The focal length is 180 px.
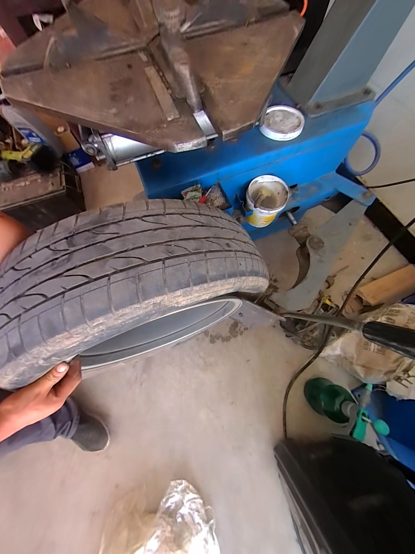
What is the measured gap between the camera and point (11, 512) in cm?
67.0

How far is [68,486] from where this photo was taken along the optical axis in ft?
2.22

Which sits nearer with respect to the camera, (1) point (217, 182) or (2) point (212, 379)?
(1) point (217, 182)

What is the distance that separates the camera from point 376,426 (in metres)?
0.47

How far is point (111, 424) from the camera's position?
736 millimetres

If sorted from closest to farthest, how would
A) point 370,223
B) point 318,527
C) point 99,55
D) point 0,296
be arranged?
point 0,296 → point 99,55 → point 318,527 → point 370,223

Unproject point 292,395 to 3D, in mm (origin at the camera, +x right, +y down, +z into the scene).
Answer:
(362, 508, 780)

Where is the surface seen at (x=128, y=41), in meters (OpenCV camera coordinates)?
(-0.152, -0.452, 0.352)

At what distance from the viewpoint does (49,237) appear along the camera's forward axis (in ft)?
0.90

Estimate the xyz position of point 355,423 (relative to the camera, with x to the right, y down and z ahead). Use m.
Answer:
(0.425, 0.421, 0.525)

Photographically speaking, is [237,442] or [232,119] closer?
[232,119]

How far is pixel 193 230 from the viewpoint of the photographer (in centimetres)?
30.8

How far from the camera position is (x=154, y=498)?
63.9 cm

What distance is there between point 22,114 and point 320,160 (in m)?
1.26

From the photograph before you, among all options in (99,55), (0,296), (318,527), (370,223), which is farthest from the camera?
(370,223)

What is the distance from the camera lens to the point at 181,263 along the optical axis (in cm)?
27.0

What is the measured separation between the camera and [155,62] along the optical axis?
332mm

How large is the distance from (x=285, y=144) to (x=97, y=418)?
1.17 m

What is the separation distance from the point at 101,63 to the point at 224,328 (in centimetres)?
86.2

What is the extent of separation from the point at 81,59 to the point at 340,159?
79.5cm

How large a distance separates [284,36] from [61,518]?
152.2 cm

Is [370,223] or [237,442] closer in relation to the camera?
[237,442]

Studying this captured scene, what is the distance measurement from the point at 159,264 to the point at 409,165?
1.23 meters
